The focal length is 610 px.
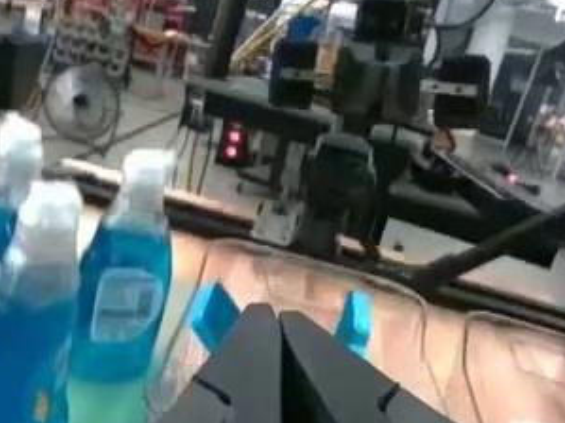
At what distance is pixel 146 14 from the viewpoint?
3.740 meters

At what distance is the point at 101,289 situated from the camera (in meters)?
0.422

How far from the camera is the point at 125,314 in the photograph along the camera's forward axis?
1.406 feet

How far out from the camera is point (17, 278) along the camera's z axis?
0.294 m

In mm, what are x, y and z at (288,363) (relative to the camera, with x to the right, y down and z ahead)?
(1, 21, 85)

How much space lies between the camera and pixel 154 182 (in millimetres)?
419

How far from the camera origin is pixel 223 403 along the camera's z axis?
0.069 m

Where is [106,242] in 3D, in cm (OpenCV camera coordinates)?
(-12.4, 2.2, 42.1)

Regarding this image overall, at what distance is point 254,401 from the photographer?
0.230 feet

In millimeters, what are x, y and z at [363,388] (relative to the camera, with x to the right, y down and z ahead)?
(10, 22, 75)

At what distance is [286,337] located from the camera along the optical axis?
92 mm

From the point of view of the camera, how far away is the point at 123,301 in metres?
0.427
